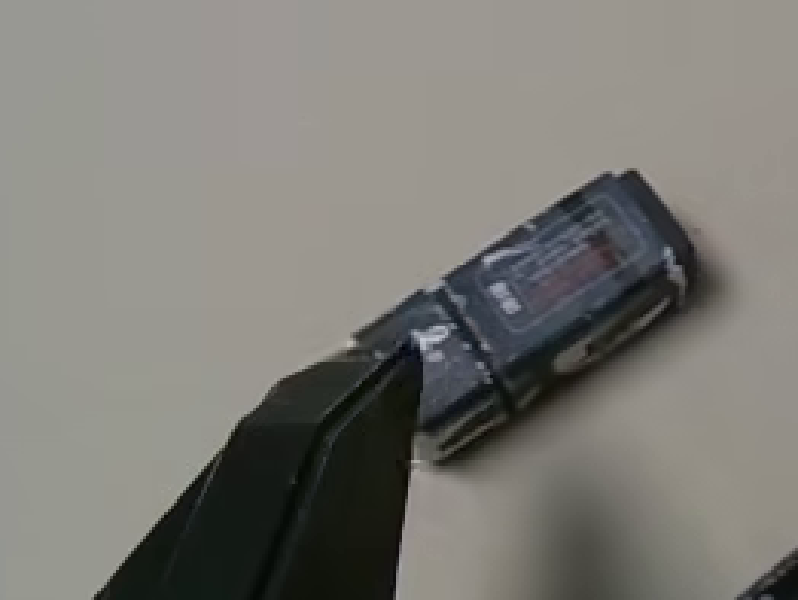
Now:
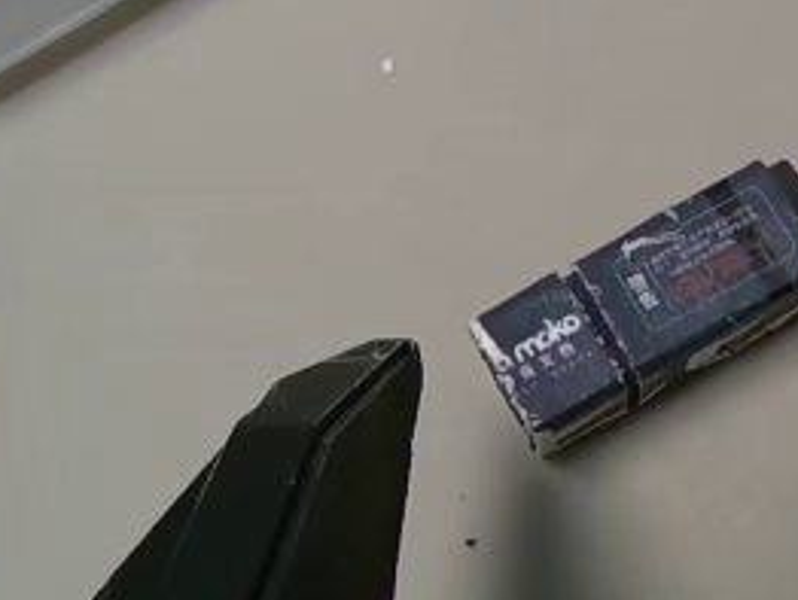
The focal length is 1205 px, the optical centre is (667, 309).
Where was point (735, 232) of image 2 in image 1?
[588, 237]
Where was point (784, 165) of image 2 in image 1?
[632, 174]
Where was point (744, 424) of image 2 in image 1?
[613, 417]
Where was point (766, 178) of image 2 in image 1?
[615, 186]
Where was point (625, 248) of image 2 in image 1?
[487, 260]
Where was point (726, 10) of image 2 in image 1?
[577, 39]
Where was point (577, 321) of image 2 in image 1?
[444, 330]
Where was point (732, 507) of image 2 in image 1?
[605, 494]
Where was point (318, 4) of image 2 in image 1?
[199, 66]
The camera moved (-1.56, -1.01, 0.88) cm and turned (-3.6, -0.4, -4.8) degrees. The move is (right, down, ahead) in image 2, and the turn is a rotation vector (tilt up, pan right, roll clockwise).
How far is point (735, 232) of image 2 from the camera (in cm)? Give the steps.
Same point in image 1: (588, 237)
Lens distortion: small
Corrected for the turn = (588, 237) rotated by (3.6, 0.4, 4.8) degrees = (606, 155)
Disparity in x = 606 − 735 = -129 px
Pixels from centre = 606 − 667 = -61 px
Depth = (focal length × move right − pixels from centre × move ahead) ÷ disparity = (1205 × (-1.56) − (-61) × 0.88) ÷ (-129) = (-1879.8 − (-53.68)) ÷ (-129) = -1826.12 ÷ (-129) = 14.2 cm
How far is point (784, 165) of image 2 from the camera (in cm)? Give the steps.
Same point in image 1: (632, 174)
Lens distortion: small
Corrected for the turn = (632, 174) rotated by (3.6, 0.4, 4.8) degrees = (655, 95)
Disparity in x = 655 − 784 = -129 px
Pixels from centre = 655 − 667 = -12 px
Depth = (focal length × move right − pixels from centre × move ahead) ÷ disparity = (1205 × (-1.56) − (-12) × 0.88) ÷ (-129) = (-1879.8 − (-10.56)) ÷ (-129) = -1869.24 ÷ (-129) = 14.5 cm
